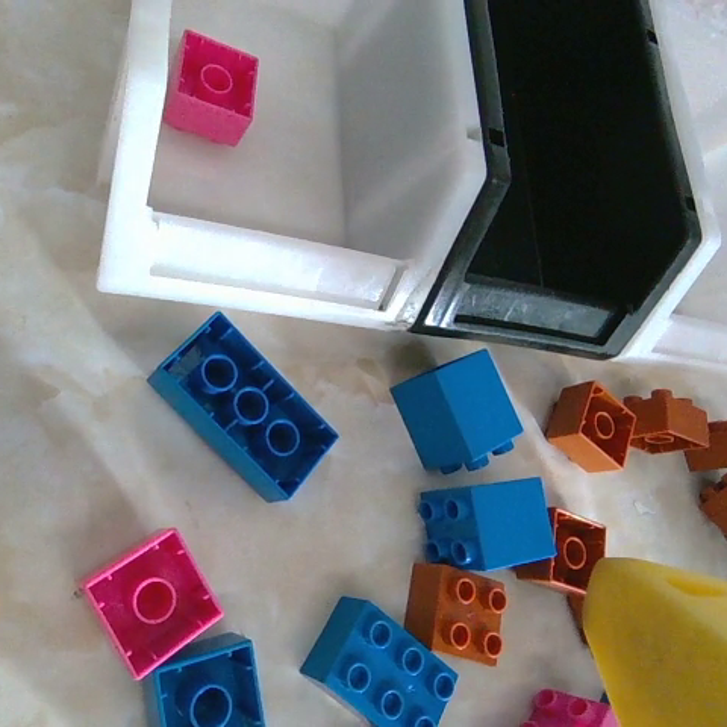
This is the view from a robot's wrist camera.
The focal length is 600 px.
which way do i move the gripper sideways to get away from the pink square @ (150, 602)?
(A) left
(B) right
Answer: B
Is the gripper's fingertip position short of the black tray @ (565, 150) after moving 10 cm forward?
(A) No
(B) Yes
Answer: B
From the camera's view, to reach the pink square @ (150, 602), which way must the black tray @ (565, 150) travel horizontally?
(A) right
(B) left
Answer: B
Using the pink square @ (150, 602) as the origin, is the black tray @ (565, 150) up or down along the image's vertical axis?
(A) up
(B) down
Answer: A
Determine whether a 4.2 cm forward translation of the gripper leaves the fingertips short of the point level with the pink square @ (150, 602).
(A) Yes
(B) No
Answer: A
